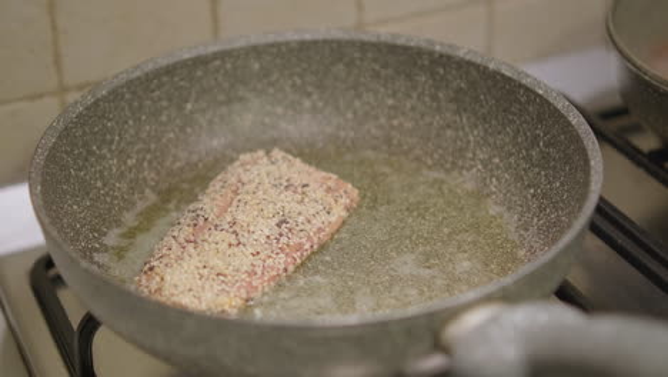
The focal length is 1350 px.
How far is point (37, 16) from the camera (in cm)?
71.9
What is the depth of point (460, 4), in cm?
83.7
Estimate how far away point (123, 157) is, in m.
0.708
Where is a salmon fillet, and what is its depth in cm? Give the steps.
Position in the image: (247, 233)
Edge pixels: (144, 293), (336, 176)
Span in pixels = sqrt((336 - 144)^2 + (293 - 176)^2) = 225 px
Physical span: about 11.1 cm
Depth = focal length * physical span / span in pixels = 1350 * 11.1 / 225 = 66.6 cm
